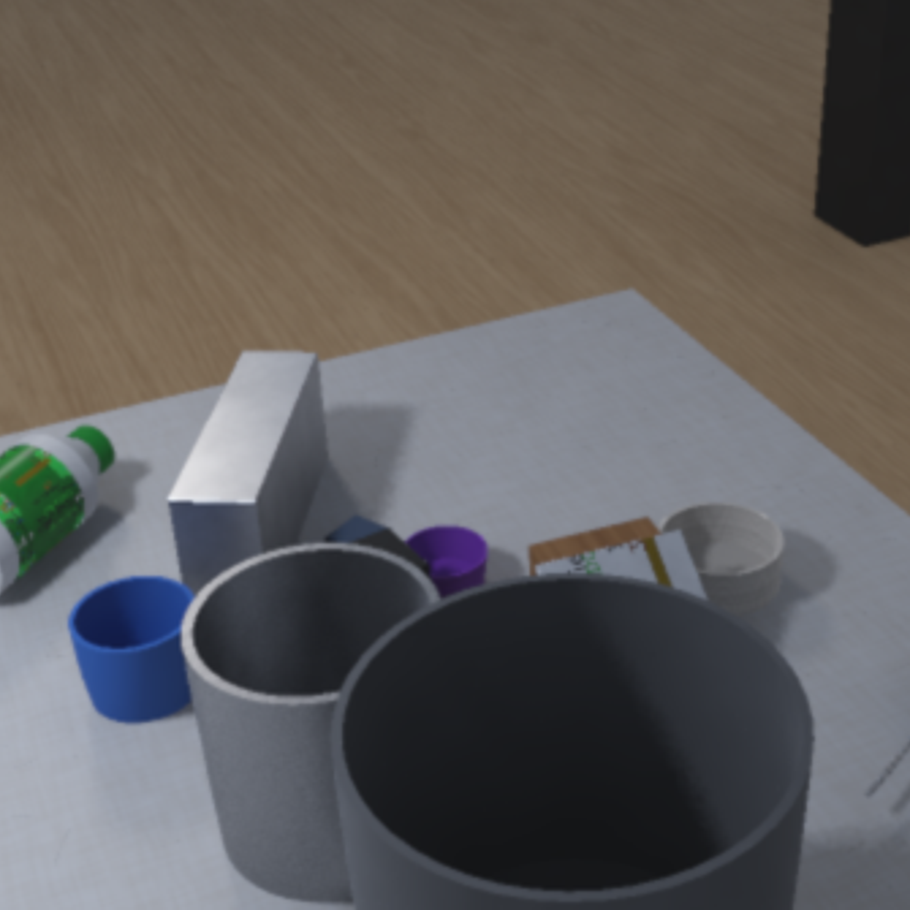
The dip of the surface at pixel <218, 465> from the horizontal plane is 0°.
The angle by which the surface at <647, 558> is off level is 33°.
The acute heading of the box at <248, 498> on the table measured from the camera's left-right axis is 83°.
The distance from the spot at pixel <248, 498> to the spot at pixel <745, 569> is 10.7 inches.
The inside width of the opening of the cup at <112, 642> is 2.2 inches.
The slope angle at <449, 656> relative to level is 89°.
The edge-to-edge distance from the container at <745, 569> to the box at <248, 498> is 8.0 inches.
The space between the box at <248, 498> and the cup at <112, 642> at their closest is 1.2 inches.
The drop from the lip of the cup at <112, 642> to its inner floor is 1.6 inches.
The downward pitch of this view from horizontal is 32°.
